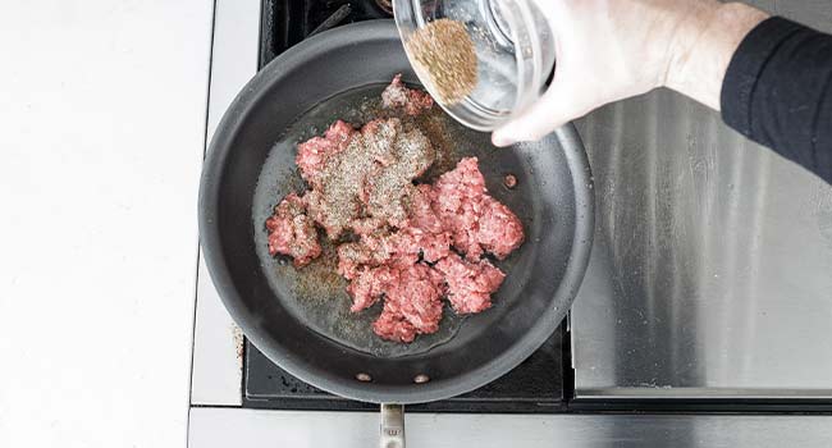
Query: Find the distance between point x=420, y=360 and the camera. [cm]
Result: 92.7
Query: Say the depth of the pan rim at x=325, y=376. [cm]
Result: 87.9
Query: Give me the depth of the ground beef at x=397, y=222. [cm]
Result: 93.9
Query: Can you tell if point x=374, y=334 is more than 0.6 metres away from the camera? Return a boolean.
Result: True
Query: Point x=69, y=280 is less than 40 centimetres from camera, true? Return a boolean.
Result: False
